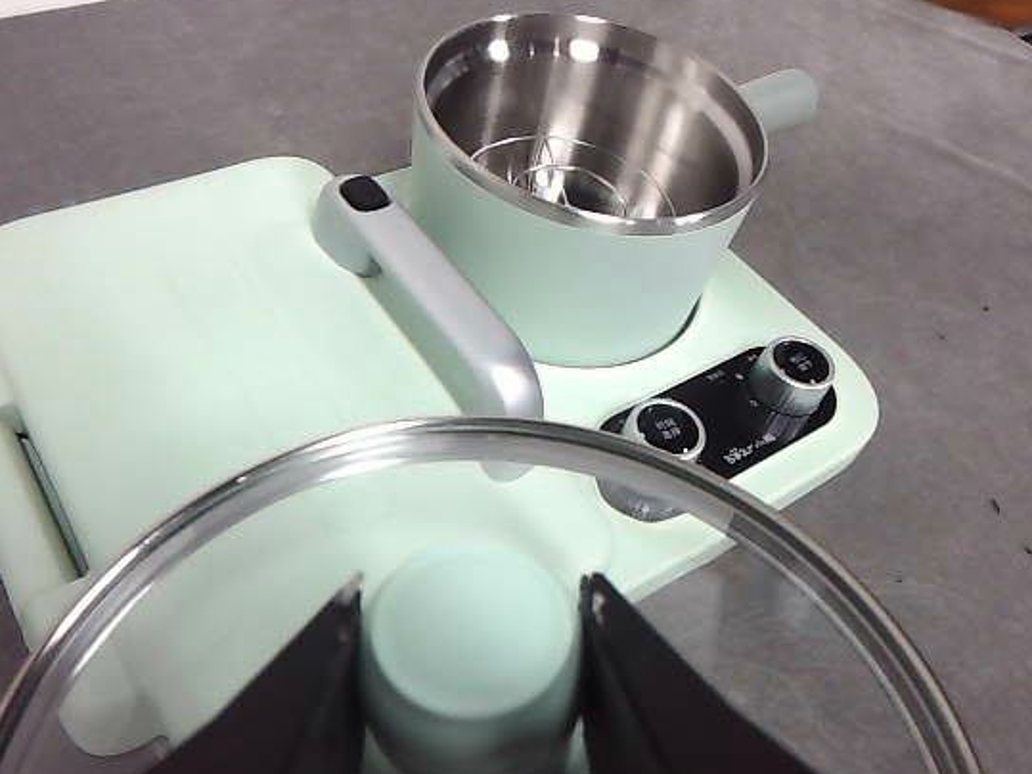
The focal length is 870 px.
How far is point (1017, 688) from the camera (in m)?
0.394
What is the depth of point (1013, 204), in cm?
64.5
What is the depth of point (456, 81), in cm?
40.2
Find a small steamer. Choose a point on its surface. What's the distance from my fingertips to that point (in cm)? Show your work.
Where the fingertips would meet: pixel (478, 610), depth: about 12.3 cm
Small steamer: pixel (590, 123), depth: about 44.8 cm
Ahead = object depth - fingertip depth = 44.8 - 12.3 = 32.5 cm
Right of the fingertips: about 6.0 cm
Down from the fingertips: about -17.3 cm
Distance = sqrt(ahead^2 + right^2 + down^2) = sqrt(32.5^2 + 6.0^2 + (-17.3)^2) = 37.3 cm
